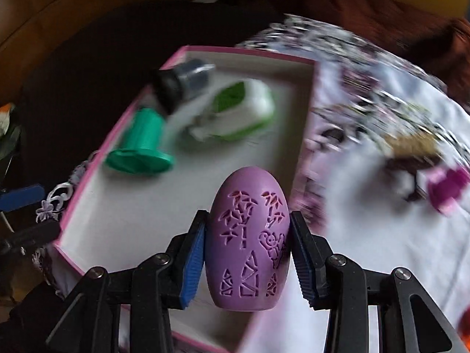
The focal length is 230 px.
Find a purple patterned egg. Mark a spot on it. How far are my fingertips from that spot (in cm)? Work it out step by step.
Where the fingertips would meet: pixel (250, 219), depth: about 12.9 cm
Purple patterned egg: pixel (246, 250), depth: about 9.5 cm
Forward = object depth - fingertip depth = 9.5 - 12.9 = -3.4 cm
Right of the fingertips: about -0.2 cm
Down from the fingertips: about 0.5 cm
Straight-line distance = sqrt(forward^2 + right^2 + down^2) = sqrt((-3.4)^2 + (-0.2)^2 + 0.5^2) = 3.4 cm
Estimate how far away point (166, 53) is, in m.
0.34
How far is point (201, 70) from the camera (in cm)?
23.6
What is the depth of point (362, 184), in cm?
19.6
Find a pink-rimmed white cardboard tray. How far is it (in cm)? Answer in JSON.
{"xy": [120, 218], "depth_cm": 18.6}
